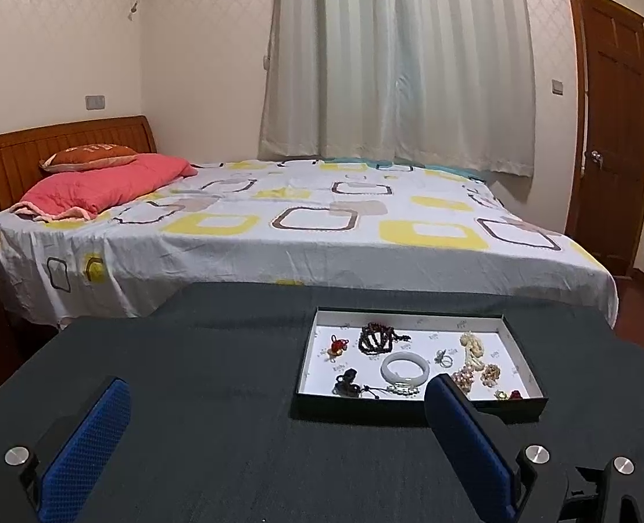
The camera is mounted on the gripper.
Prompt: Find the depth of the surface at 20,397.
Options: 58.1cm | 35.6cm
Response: 35.6cm

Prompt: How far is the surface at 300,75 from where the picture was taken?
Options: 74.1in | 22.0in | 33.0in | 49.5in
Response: 74.1in

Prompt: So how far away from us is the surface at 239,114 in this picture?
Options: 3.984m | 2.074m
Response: 2.074m

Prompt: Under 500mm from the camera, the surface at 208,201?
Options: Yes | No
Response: No

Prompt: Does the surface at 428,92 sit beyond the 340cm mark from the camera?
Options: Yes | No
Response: No

